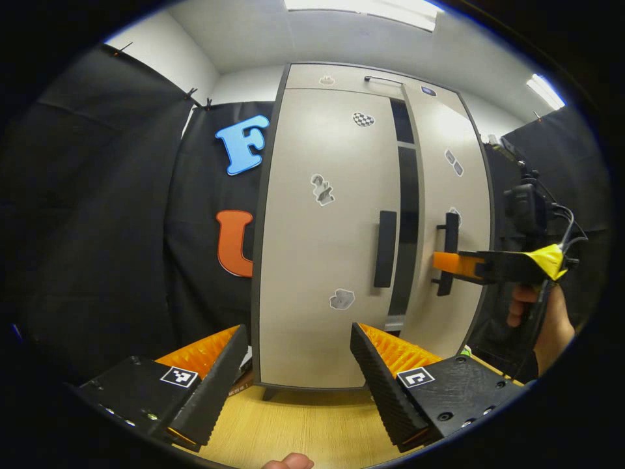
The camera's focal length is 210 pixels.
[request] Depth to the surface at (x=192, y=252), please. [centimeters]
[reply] roughly 74.6 cm
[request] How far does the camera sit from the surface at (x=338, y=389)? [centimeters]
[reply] roughly 36.7 cm
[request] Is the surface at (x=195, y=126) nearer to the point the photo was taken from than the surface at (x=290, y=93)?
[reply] nope
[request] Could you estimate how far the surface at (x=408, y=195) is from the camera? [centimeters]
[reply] roughly 35.8 cm
